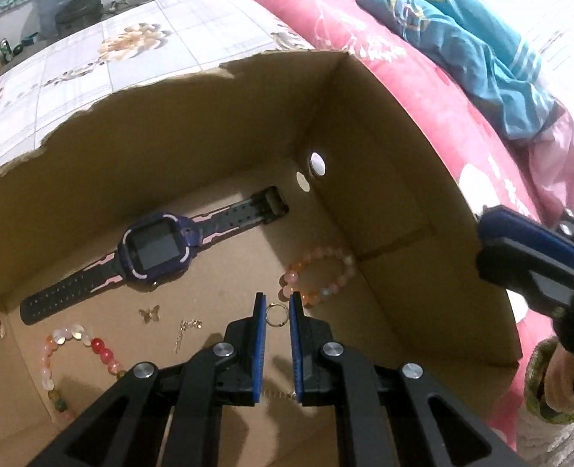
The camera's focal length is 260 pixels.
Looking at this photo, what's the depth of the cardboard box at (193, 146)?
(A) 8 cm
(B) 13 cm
(B) 13 cm
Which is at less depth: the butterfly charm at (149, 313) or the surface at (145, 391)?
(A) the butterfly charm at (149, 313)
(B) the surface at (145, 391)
(B) the surface at (145, 391)
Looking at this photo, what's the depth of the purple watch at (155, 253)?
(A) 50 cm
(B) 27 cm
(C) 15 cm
(C) 15 cm
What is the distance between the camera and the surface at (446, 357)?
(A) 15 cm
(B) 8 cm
(A) 15 cm
